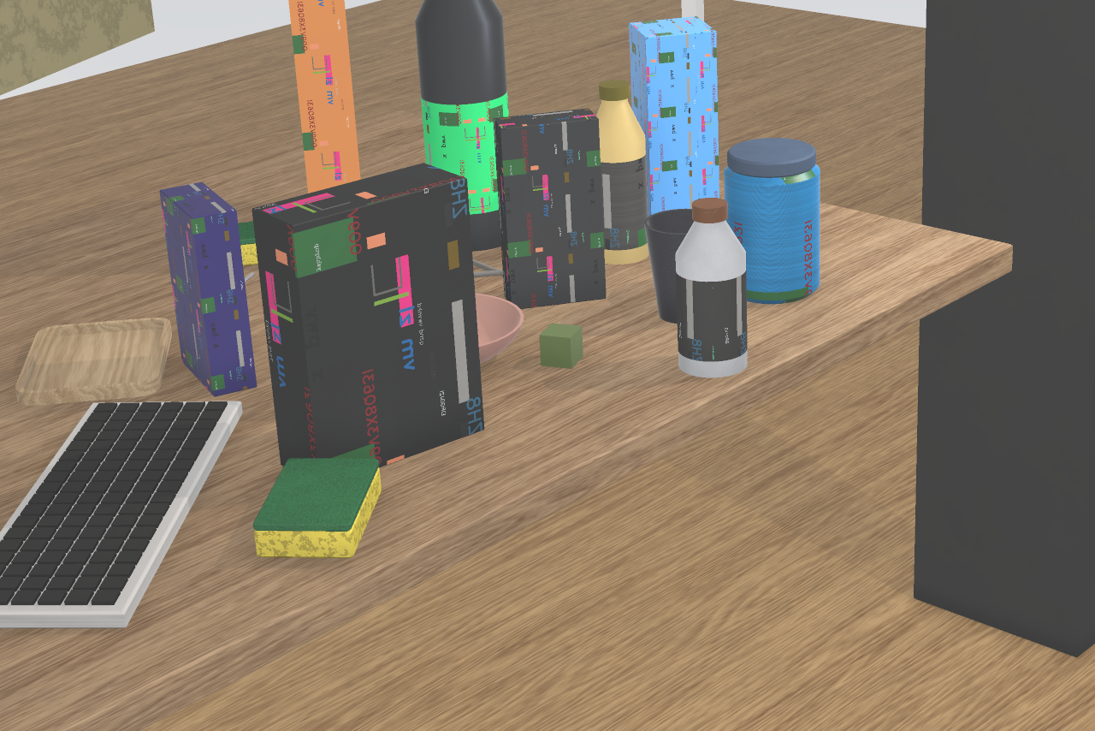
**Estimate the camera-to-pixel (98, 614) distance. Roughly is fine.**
about 1.4 meters

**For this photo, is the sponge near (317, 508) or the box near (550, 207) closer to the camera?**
the sponge

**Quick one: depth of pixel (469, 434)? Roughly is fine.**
about 1.6 meters

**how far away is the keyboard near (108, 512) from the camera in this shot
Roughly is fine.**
about 1.5 meters

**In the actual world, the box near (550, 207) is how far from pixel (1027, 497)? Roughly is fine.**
about 1.4 meters

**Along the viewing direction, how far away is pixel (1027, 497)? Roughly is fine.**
about 3.0 meters

